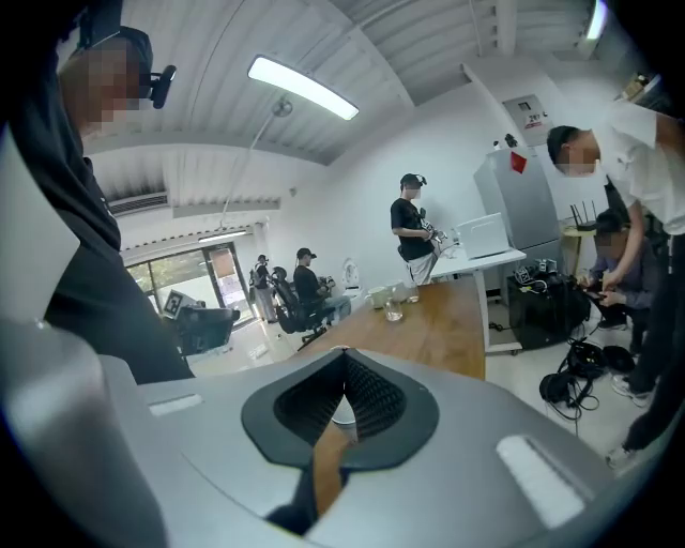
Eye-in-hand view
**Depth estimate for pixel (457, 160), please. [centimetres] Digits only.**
145

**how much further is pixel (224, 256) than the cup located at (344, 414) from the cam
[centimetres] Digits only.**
395

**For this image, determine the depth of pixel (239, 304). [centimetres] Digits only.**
432

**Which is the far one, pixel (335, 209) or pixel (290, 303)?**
pixel (335, 209)

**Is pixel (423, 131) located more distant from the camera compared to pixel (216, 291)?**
no

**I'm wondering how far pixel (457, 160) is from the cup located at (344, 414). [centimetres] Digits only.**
237

